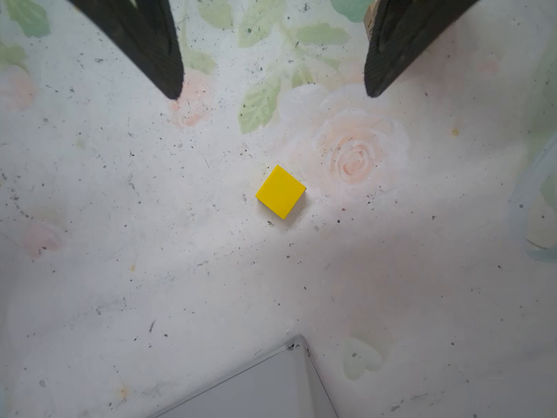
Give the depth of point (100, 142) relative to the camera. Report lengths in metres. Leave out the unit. 0.207
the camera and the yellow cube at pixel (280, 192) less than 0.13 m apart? No.
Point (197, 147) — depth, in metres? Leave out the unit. 0.206
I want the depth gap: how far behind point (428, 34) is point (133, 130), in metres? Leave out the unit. 0.140
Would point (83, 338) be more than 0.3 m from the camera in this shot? No.
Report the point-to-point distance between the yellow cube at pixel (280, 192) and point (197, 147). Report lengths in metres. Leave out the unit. 0.084
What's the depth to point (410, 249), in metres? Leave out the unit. 0.201
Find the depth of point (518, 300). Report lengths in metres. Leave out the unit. 0.198
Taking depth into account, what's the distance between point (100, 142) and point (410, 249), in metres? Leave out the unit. 0.284
